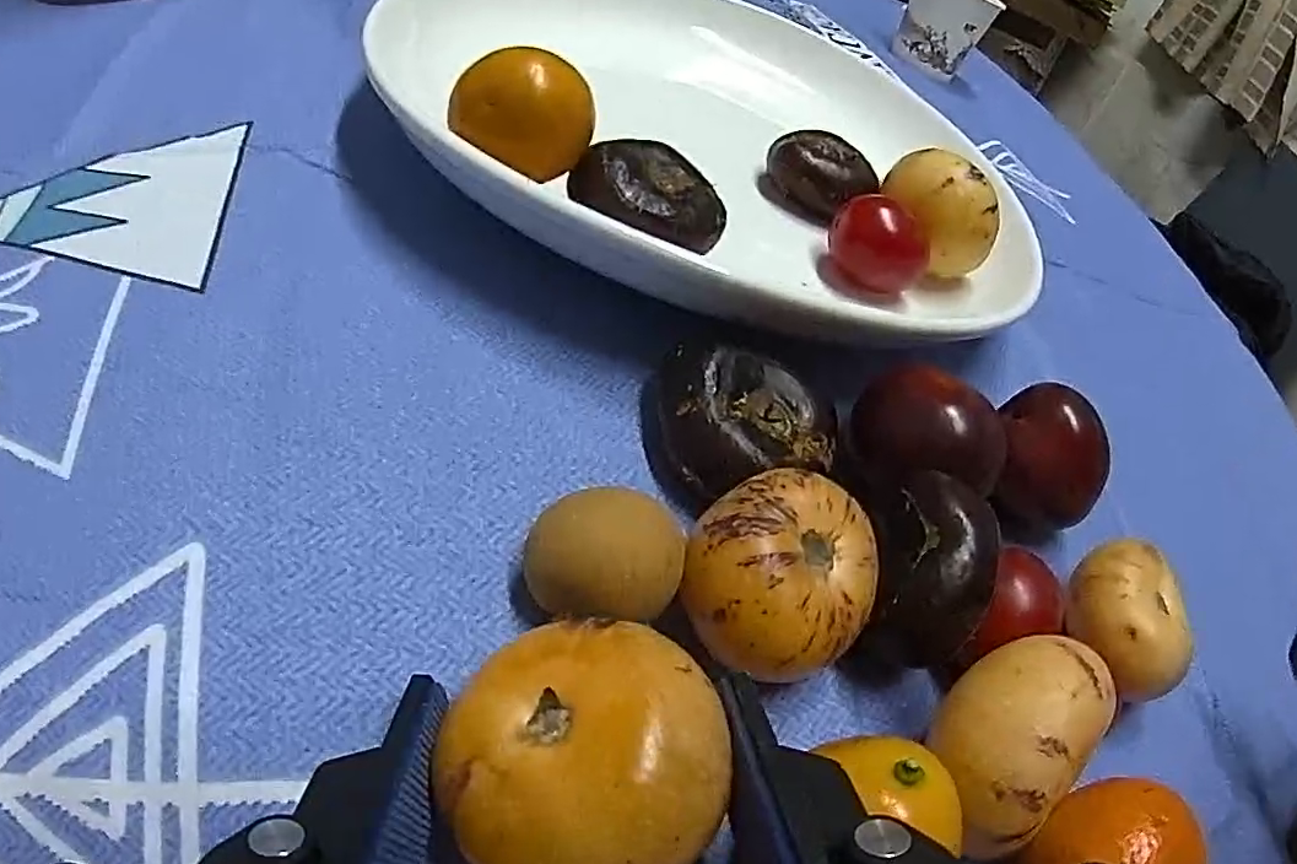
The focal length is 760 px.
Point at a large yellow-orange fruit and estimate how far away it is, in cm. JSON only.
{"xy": [581, 763], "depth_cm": 9.5}
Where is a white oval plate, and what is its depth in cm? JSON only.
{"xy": [701, 36], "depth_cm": 31.3}
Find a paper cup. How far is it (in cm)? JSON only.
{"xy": [946, 16], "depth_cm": 41.7}
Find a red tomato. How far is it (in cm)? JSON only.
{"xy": [876, 242], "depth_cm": 20.8}
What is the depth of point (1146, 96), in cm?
115.0
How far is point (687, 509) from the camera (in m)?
0.168
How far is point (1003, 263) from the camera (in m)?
0.237
